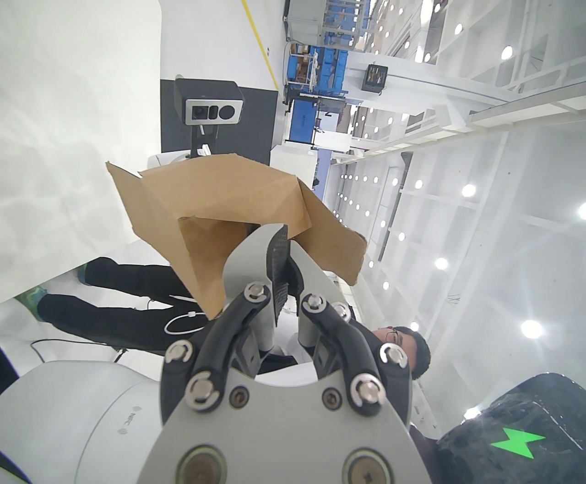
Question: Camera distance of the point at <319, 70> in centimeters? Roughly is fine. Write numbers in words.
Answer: Five hundred thirty-three centimetres

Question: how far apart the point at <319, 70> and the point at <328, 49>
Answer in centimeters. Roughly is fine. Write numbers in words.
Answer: Forty-eight centimetres

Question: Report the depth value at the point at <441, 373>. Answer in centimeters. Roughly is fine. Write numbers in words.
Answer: Three hundred sixty-six centimetres

